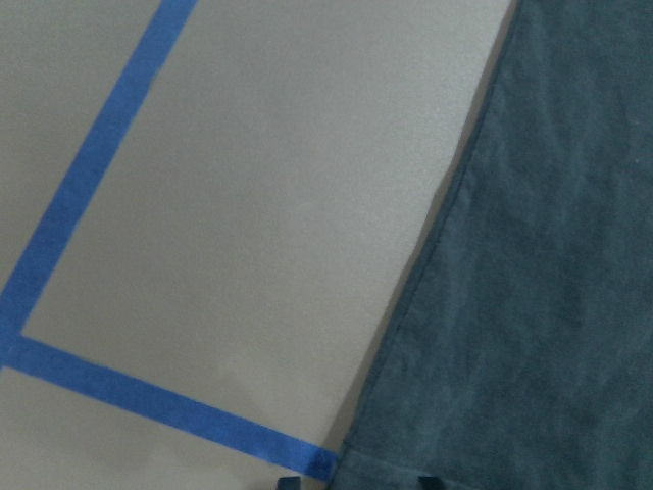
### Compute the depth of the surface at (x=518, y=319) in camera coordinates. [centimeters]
18.5 centimeters

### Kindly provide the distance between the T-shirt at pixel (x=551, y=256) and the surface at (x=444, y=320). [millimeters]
54 millimeters

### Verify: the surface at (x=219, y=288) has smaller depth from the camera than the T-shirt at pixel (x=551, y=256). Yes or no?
Yes

